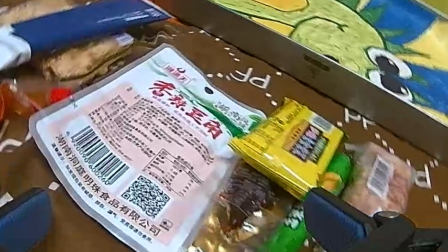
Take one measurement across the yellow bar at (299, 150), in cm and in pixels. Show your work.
True span ≈ 4.8 cm
Edges: (261, 123), (326, 169)
Span in the image = √((326 − 261)² + (169 − 123)²) = 80 px
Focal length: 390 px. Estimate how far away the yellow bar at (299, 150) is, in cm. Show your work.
Depth = focal length × true span / span in the image = 390 × 4.8 / 80 = 23.4 cm
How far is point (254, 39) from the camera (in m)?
0.336
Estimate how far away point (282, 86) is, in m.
0.318
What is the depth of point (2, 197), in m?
0.162
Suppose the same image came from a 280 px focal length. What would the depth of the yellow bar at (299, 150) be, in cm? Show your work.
Depth = focal length × true span / span in the image = 280 × 4.8 / 80 = 16.8 cm
